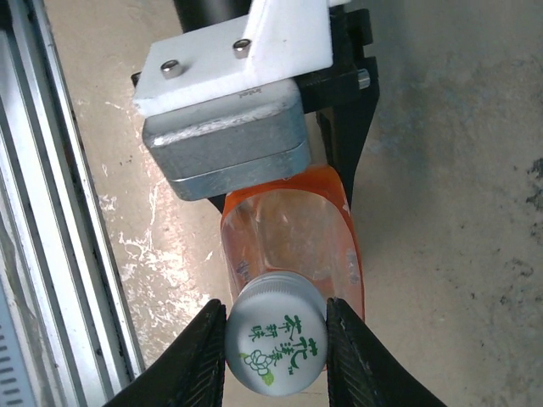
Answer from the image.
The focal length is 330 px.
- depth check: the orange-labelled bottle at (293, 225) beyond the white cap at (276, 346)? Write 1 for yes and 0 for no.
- 1
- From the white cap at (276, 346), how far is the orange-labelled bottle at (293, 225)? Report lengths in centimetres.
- Roughly 7.0 centimetres.
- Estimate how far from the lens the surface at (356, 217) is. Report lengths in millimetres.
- Approximately 290 millimetres.
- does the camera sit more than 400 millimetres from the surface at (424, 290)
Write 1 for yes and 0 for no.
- 0
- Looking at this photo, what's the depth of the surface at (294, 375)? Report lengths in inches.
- About 3.7 inches.
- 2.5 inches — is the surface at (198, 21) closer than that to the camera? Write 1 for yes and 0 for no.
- 0
